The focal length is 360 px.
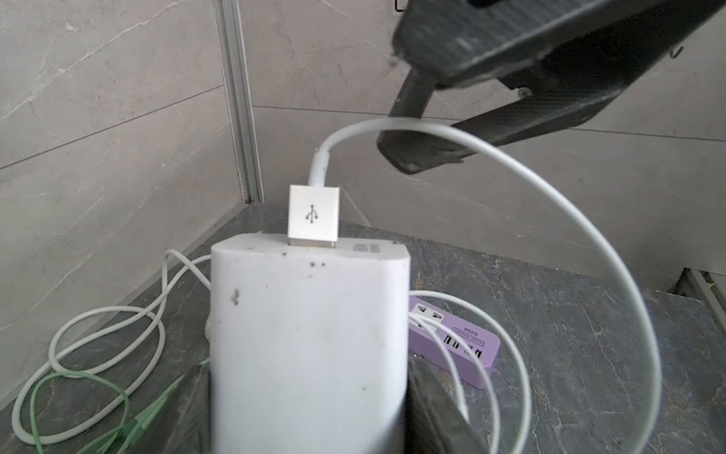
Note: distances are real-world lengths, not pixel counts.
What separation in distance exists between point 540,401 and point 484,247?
0.956 feet

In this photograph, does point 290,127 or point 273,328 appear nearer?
point 273,328

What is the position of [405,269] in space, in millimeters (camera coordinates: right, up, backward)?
(9, -9, -88)

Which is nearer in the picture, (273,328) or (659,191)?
(273,328)

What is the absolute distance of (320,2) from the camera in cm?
55.1

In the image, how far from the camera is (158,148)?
1.730 ft

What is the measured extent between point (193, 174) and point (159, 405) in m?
0.38

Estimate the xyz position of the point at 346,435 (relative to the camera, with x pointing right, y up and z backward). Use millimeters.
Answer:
(-5, -43, -86)

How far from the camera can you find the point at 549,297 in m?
0.53

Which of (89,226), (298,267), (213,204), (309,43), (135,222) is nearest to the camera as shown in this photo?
(298,267)

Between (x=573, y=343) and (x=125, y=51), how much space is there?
26.47 inches

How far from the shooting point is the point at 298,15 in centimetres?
57.0

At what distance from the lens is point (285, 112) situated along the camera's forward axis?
0.67 m

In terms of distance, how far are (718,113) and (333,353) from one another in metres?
0.60

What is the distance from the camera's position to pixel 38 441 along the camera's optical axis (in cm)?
33.3

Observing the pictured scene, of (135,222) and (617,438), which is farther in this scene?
(135,222)

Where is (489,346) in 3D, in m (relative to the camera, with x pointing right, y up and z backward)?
(0.130, -0.116, -0.424)

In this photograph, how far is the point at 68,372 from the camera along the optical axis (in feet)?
1.29

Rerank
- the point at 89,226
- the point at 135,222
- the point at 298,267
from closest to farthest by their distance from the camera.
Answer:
the point at 298,267
the point at 89,226
the point at 135,222

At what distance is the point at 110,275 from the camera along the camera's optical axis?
48.9 cm

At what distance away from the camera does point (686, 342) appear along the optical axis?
48.1 centimetres

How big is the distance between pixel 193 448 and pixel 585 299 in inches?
21.86

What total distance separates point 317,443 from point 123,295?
564 millimetres
